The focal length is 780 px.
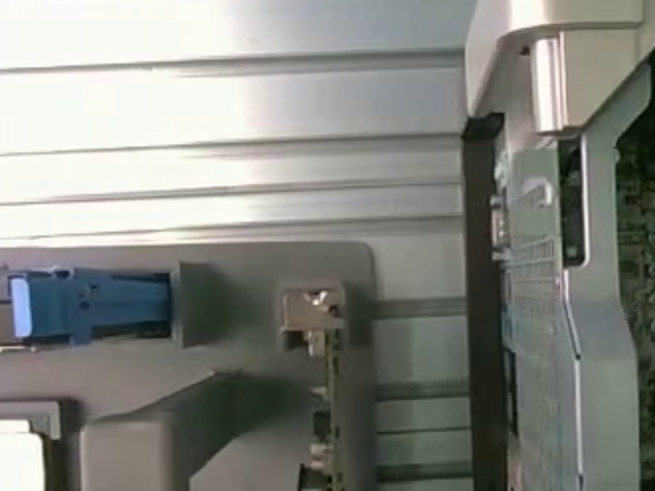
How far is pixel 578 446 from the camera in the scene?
0.656ft

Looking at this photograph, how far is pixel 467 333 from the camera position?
0.37 m

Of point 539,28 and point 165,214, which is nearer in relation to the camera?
point 539,28

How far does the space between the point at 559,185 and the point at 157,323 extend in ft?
0.60

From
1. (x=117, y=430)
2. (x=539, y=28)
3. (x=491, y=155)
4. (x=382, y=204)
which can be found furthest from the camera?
(x=382, y=204)

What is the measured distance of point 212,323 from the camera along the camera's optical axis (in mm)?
379

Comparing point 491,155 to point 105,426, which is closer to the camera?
point 105,426

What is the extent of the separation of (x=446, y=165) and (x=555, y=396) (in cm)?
16.6

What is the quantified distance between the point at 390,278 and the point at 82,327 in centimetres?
16.3

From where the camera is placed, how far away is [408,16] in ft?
1.25

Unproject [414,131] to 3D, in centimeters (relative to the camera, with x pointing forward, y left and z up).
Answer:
(37.8, -4.2, 5.4)

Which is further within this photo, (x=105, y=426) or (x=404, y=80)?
(x=404, y=80)

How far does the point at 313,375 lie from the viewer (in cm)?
37.3

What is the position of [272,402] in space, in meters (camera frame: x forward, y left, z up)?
(0.375, 0.026, -0.075)

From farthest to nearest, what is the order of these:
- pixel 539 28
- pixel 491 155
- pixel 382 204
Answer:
1. pixel 382 204
2. pixel 491 155
3. pixel 539 28

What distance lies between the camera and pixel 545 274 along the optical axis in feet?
0.80

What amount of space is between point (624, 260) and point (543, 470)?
5.09 inches

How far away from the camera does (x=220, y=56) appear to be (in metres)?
0.39

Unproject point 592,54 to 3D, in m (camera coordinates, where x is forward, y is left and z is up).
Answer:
(0.207, -0.071, 0.052)

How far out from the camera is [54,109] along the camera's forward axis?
398 millimetres

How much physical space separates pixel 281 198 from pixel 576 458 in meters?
0.22

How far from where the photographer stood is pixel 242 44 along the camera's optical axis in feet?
1.28

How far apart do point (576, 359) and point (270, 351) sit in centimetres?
19.9
